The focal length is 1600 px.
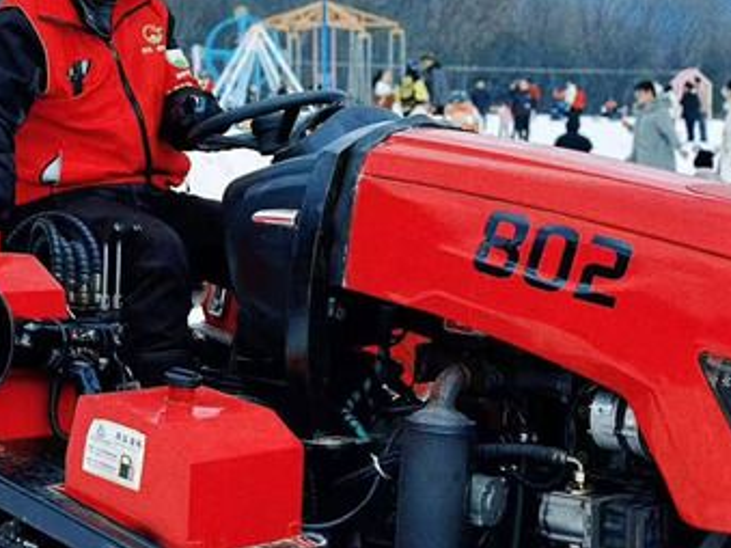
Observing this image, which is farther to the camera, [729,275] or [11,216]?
[11,216]

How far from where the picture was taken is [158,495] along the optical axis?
304 centimetres

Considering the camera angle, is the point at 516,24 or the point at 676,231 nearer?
the point at 676,231

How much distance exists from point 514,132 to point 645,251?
1200 inches

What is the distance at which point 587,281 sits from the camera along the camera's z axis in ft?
10.2

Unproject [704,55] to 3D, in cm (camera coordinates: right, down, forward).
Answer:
(1409, -912, 6685)

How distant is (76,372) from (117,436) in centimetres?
45

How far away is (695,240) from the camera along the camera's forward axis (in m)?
3.03

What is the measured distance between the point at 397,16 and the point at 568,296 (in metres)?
65.5

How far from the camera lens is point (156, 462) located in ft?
9.96

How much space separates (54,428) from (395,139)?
3.28ft

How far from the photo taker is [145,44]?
13.6 ft

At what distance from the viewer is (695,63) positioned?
202ft

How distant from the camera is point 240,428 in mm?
3119

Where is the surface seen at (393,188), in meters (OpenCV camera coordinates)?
(0.06, -0.18, 3.40)

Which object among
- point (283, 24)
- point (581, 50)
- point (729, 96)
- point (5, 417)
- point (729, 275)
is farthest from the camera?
point (581, 50)

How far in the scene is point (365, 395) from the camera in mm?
3609

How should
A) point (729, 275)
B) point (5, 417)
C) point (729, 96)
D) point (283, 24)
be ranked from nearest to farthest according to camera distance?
point (729, 275) < point (5, 417) < point (729, 96) < point (283, 24)

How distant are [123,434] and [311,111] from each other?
1.22 m

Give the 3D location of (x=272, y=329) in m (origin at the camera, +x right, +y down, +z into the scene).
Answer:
(-0.21, 0.12, 3.58)

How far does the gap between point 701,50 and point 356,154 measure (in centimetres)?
6652

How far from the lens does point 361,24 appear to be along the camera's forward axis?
37.9 meters

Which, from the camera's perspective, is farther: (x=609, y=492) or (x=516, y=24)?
(x=516, y=24)
